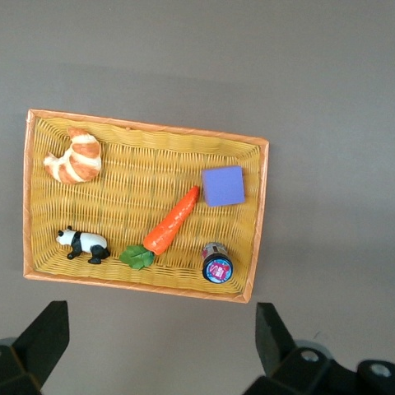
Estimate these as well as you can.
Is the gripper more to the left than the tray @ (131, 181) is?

no

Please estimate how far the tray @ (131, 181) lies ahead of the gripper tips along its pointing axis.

42.5 centimetres

